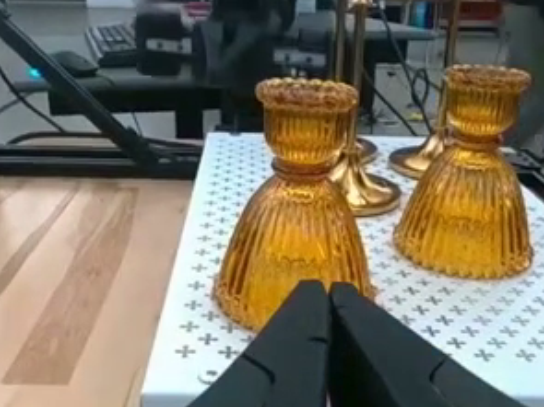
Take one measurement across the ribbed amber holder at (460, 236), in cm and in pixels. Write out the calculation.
Real size ≈ 9.7 cm
Edge pixels: (463, 67), (463, 277)
Apparent size = 277 − 67 = 210 px
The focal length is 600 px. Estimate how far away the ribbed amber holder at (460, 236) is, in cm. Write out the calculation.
Depth = focal length × real size ÷ apparent size = 600 × 9.7 ÷ 210 = 27.7 cm
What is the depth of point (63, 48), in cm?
111.1
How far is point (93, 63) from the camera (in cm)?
111.8
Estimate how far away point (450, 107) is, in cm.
27.7
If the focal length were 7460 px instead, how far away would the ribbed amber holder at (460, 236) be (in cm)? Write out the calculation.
Depth = focal length × real size ÷ apparent size = 7460 × 9.7 ÷ 210 = 344.6 cm
